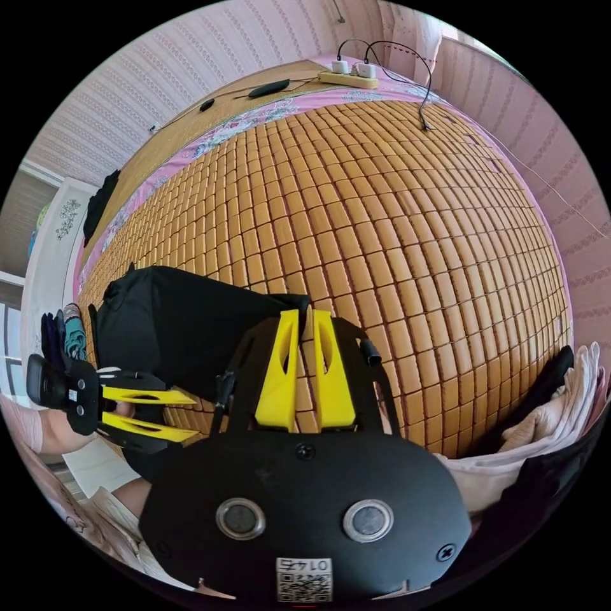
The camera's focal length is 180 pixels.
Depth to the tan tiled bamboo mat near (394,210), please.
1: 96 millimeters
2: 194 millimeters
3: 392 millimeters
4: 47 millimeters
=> 2
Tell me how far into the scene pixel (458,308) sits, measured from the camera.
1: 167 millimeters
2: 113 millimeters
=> 1
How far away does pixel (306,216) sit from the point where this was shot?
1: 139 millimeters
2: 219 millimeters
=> 2
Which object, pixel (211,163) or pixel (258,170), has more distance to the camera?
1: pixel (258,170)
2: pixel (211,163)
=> 2
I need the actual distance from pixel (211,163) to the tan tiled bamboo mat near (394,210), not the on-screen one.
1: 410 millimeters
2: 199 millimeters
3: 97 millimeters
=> 1
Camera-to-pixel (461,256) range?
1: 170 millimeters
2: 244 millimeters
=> 1
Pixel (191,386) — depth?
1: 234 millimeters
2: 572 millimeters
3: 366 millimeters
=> 1
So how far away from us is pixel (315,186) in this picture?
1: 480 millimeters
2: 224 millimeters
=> 2
